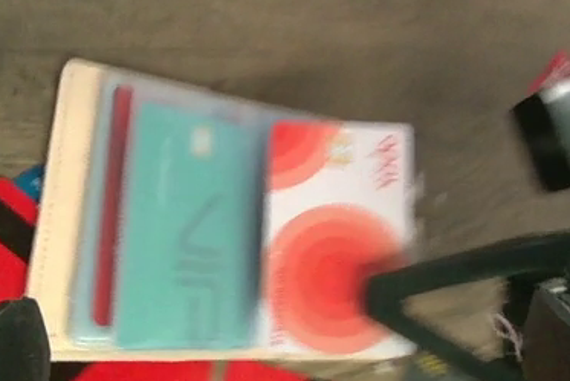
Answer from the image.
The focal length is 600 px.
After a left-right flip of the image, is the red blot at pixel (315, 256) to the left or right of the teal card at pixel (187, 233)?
left
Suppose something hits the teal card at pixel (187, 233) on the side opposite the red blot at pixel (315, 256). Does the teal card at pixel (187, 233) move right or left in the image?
right
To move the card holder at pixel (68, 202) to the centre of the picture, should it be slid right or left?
right
